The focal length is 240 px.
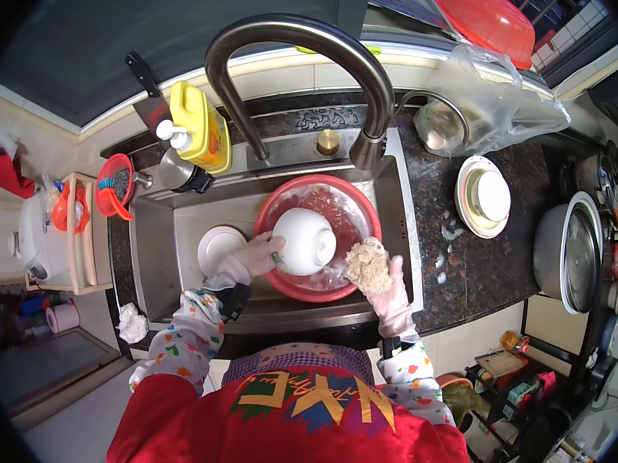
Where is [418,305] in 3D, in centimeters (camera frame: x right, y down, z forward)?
(25.5, 17.4, 49.4)

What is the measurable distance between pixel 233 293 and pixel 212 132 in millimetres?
307

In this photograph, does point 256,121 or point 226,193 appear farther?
point 226,193

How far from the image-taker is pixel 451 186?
19.74 inches

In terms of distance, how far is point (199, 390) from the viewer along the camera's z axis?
253mm

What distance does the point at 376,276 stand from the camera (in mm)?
422

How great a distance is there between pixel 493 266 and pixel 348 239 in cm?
41.7

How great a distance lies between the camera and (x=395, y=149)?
20.21 inches

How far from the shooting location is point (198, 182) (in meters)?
0.518

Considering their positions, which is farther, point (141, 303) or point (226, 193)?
point (226, 193)

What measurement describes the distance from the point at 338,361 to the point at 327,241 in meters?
0.248

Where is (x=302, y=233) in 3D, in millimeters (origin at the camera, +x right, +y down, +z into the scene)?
(-12, 3, 472)

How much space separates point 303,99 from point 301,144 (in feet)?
0.350

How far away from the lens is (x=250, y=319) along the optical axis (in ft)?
1.764

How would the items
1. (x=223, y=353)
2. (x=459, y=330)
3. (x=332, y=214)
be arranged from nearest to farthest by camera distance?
(x=223, y=353) → (x=332, y=214) → (x=459, y=330)

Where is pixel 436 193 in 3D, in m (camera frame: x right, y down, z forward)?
(0.303, -0.090, 0.501)

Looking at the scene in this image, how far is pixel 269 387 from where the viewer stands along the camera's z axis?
0.697 feet

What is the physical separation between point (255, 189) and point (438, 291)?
0.584 m

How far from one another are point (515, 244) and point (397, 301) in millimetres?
436

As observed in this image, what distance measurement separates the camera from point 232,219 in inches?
28.33

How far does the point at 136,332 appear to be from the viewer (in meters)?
0.486

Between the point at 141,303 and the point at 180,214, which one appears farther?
the point at 180,214

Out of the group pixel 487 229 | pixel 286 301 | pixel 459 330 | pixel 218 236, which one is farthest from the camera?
pixel 459 330
